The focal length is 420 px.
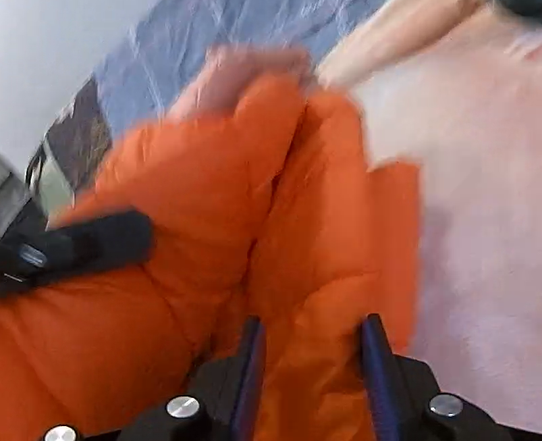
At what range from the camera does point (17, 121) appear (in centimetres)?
169.4

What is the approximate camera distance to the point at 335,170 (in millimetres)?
153

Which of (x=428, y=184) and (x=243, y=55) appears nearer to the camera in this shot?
(x=428, y=184)

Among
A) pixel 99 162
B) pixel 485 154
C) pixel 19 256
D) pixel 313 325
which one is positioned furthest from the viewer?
pixel 99 162

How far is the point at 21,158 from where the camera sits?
1.82 metres

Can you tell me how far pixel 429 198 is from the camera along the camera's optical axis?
0.22 m

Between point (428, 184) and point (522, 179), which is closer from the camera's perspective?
point (522, 179)

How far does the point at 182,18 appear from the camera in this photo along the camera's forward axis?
3.758 ft

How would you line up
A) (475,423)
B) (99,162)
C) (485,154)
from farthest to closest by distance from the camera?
(99,162) → (485,154) → (475,423)

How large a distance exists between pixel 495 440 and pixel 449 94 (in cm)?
27.2

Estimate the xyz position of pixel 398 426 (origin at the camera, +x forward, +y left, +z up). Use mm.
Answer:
(74, -25, -42)

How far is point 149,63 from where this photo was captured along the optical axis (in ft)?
4.03

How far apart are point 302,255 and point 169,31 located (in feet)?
4.07

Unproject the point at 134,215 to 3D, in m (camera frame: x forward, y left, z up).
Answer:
(0.133, 0.046, 0.002)

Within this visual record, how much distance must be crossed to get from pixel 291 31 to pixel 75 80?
99.1 cm

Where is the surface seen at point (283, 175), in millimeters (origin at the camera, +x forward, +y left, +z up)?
(170, -5, 19)

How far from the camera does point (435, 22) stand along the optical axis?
0.50 metres

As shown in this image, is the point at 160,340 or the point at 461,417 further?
the point at 160,340

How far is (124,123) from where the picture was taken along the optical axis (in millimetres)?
1315

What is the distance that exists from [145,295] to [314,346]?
0.198 feet

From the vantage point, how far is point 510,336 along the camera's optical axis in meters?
0.14

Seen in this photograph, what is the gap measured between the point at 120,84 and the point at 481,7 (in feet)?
3.83
